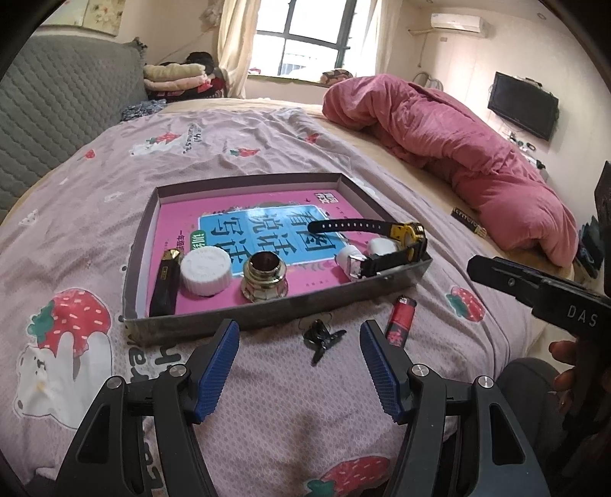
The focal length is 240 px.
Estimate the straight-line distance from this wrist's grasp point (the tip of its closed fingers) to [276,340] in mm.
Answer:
66

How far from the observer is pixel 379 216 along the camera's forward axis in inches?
12.44

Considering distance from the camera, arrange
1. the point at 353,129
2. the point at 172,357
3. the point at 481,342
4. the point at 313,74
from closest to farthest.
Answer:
the point at 172,357 < the point at 481,342 < the point at 353,129 < the point at 313,74

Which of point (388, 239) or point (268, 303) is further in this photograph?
point (388, 239)

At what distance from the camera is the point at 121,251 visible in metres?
0.223

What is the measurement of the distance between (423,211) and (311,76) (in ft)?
11.809

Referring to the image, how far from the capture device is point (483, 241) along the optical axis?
39.7cm

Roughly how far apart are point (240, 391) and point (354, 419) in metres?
0.088

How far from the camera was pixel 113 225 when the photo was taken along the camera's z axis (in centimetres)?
24.1

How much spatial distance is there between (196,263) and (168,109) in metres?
1.411

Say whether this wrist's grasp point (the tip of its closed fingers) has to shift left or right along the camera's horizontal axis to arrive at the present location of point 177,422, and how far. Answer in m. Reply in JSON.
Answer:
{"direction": "left", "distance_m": 0.034}

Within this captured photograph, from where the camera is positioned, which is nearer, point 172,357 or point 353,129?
point 172,357

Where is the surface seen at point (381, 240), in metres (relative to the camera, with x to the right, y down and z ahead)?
(0.093, -0.025, 0.265)

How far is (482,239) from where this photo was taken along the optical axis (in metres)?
0.408

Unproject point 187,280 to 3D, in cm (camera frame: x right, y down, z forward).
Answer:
(-10.0, 1.6, 19.0)

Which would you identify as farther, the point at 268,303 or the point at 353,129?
the point at 353,129

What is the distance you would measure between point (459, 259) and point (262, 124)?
25.19 inches

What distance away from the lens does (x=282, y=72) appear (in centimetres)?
266.3

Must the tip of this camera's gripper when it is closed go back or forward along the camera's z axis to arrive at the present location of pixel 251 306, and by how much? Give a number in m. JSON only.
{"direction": "forward", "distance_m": 0.036}

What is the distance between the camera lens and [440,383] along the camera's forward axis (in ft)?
0.206

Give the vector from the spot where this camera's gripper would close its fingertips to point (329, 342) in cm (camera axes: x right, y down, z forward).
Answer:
(2.3, 3.2, 5.8)

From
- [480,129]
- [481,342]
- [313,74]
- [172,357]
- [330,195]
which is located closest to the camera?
[172,357]

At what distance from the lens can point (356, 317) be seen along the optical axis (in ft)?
0.709

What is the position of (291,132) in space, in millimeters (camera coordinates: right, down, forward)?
(-33, -411, 664)

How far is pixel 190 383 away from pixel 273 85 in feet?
10.293

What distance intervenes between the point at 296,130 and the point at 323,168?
0.360m

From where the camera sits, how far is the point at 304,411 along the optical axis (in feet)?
0.482
